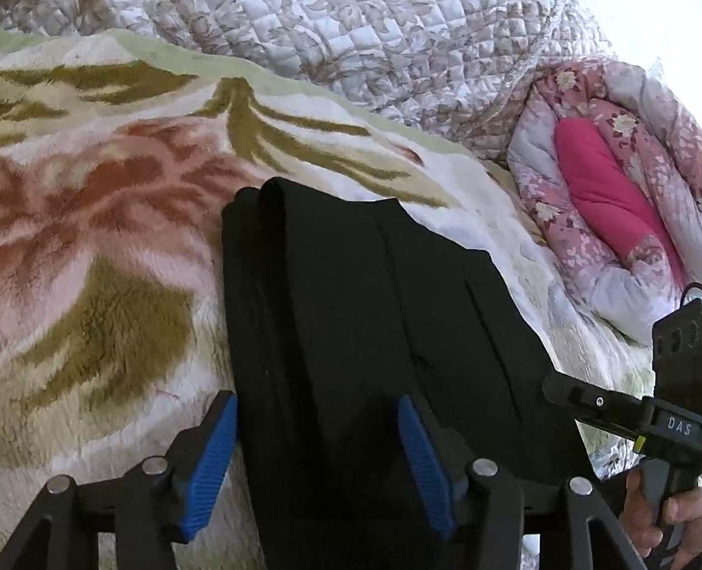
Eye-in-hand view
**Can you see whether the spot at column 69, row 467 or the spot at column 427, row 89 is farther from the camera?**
The spot at column 427, row 89

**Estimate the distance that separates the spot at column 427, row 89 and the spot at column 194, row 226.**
Approximately 46.2 centimetres

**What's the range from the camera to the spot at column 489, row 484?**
Approximately 6.7 centimetres

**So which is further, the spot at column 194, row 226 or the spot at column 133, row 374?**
The spot at column 194, row 226

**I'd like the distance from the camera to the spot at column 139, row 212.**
Approximately 14.1 centimetres

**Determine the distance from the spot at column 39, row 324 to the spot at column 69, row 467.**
Approximately 5.8 centimetres

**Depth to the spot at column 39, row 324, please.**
Approximately 9.3 centimetres

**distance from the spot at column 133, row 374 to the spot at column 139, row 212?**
Approximately 8.2 centimetres

